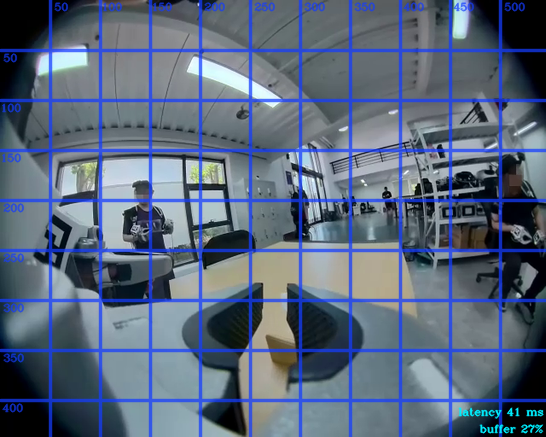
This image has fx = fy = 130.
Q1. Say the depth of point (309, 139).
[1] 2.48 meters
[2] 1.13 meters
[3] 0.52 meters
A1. [1]

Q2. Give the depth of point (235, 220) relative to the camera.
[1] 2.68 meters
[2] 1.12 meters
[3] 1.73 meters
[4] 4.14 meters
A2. [1]

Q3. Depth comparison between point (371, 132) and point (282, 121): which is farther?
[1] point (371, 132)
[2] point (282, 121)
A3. [1]

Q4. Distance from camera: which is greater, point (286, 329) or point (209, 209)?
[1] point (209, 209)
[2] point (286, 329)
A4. [1]

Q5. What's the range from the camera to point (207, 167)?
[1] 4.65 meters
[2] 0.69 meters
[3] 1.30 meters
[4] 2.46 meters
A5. [4]

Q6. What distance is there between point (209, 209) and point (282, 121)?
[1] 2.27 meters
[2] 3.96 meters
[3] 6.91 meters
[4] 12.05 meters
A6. [1]

